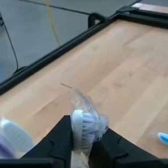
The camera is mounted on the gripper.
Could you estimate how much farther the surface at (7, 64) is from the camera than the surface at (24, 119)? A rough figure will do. 1.74 meters
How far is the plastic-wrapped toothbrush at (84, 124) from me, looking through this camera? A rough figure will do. 0.09 meters
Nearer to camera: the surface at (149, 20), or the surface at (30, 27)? the surface at (149, 20)
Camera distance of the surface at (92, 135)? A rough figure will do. 0.08 meters
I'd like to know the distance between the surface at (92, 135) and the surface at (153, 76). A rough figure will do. 0.38 meters
